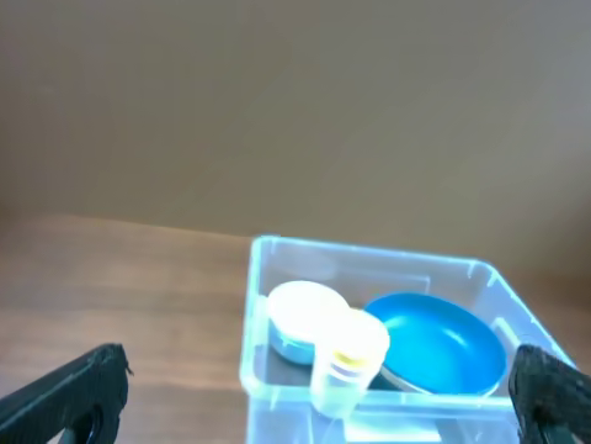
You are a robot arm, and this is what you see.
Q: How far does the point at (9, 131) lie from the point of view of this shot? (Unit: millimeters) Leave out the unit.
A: 723
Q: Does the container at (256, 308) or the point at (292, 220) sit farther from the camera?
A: point at (292, 220)
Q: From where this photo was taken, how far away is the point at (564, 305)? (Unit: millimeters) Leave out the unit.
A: 793
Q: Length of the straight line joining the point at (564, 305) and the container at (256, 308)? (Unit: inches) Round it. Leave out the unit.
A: 27
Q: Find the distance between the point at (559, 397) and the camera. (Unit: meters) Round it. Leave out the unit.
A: 0.07
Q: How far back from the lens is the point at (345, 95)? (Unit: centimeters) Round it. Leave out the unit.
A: 70
